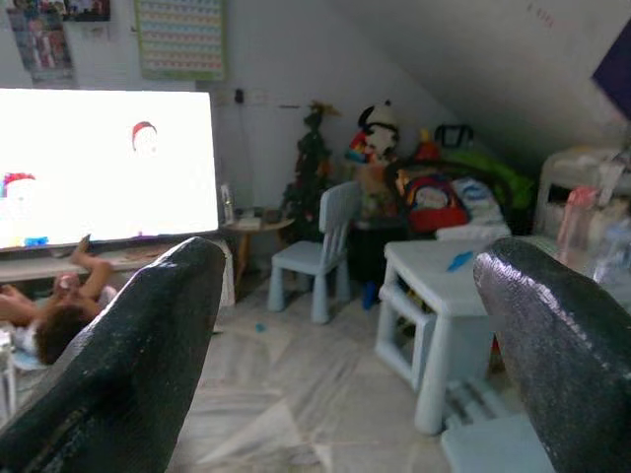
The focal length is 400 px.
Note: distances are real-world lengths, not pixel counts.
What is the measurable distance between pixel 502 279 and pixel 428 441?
3.968 ft

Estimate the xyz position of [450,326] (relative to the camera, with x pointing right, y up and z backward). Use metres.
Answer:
(0.357, -0.255, -1.042)

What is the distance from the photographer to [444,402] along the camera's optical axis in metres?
1.114

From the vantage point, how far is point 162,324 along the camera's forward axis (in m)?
0.066

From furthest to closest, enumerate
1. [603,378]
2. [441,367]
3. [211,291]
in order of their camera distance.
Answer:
[441,367] > [211,291] > [603,378]

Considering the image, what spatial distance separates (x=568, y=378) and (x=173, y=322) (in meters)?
0.068

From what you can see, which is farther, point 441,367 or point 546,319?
point 441,367

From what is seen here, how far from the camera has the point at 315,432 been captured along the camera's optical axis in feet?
3.752

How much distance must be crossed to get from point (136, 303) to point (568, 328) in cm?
7.3

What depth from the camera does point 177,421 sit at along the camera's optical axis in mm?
75

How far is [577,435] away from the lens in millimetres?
66

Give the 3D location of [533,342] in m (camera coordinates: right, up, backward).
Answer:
(0.042, -0.021, -0.075)

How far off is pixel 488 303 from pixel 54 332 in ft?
3.853

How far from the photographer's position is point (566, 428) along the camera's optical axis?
0.068 metres

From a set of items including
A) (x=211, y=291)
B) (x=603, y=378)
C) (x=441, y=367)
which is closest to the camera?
(x=603, y=378)

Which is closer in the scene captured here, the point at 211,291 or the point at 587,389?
the point at 587,389

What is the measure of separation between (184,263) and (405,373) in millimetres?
1329

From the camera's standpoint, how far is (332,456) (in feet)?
3.508

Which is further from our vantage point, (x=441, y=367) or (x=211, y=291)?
(x=441, y=367)

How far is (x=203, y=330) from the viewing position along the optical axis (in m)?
0.086

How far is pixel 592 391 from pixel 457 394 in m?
1.336

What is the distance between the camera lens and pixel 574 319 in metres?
0.066

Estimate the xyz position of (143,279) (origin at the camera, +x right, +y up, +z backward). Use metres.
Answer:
(-0.031, -0.009, -0.074)
